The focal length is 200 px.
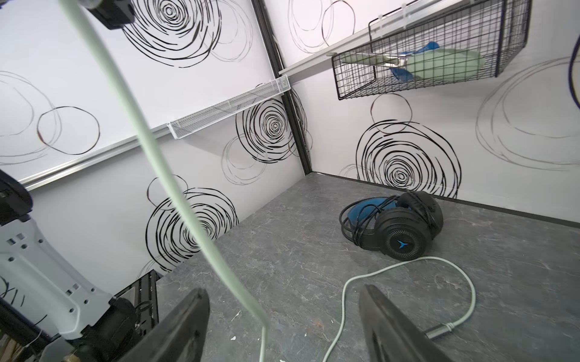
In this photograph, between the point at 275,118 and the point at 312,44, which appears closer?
the point at 312,44

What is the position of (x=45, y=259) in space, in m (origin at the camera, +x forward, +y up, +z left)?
(0.308, -0.114, 0.364)

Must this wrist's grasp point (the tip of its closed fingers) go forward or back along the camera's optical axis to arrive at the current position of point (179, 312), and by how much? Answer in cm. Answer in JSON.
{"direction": "back", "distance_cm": 2.0}

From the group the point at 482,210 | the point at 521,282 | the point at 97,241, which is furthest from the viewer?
the point at 97,241

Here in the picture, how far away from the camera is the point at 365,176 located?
0.762 m

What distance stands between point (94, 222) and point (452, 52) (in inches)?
35.93

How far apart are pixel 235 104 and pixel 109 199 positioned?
1.577 feet

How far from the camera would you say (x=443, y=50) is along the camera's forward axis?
315mm

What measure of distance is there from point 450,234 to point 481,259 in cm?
6.9

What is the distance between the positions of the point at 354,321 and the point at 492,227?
1.125 ft

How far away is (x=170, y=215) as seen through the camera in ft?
2.316

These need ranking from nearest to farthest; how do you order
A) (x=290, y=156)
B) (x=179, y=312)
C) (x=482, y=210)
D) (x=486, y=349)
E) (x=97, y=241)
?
(x=179, y=312) → (x=486, y=349) → (x=482, y=210) → (x=97, y=241) → (x=290, y=156)

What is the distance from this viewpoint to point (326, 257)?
1.626ft

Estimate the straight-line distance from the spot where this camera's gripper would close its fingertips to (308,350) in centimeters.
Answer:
33.5

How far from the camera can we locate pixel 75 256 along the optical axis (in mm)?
584

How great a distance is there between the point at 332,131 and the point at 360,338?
0.640 m

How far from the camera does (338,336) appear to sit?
34.4 centimetres

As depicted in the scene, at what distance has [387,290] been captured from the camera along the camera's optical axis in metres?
0.381

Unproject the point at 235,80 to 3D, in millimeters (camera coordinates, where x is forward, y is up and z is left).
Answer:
(764, 352, 182)

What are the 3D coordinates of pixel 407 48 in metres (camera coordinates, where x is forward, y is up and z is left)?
(0.460, 0.281, -0.282)

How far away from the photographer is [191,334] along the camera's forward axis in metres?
0.077

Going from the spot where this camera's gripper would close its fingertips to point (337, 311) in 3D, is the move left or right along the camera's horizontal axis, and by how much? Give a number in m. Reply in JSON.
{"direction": "right", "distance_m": 0.102}

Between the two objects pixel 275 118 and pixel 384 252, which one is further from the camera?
pixel 275 118

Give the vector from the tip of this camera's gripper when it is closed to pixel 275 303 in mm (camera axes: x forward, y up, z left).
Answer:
(343, -200, 17)

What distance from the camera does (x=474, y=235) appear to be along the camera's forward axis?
1.361 ft

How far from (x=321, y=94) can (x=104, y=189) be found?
768 mm

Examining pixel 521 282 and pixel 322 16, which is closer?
pixel 521 282
